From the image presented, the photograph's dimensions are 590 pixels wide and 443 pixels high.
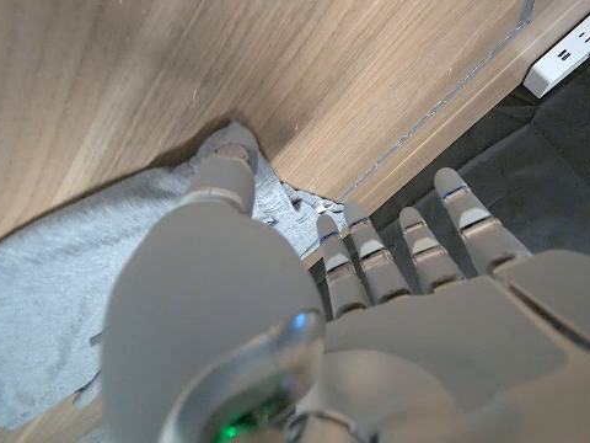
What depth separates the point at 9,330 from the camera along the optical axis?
212mm

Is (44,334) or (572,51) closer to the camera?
(44,334)

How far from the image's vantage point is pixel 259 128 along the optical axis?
0.693ft

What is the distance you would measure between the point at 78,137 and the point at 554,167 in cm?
70.0

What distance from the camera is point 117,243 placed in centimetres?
20.0

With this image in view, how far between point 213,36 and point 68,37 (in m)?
0.06

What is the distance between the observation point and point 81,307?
24.9cm

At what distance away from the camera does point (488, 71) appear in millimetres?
377

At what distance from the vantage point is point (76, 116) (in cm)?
13.8

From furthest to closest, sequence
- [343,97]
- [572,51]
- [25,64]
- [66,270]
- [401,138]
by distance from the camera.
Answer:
[572,51] → [401,138] → [343,97] → [66,270] → [25,64]

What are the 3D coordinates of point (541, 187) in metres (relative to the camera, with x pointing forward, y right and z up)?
(0.497, 0.486, 0.061)

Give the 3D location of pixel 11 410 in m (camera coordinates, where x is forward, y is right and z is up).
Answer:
(0.328, -0.315, -0.196)

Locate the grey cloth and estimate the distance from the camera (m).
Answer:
(36,320), 0.224 m

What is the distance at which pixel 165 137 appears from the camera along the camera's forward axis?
172 millimetres

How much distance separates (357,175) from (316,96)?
0.21m

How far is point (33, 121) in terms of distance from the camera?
130 mm

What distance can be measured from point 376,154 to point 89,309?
1.188 ft

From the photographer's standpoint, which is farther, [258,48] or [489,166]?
[489,166]

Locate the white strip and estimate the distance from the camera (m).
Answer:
[577, 47], 0.433 m
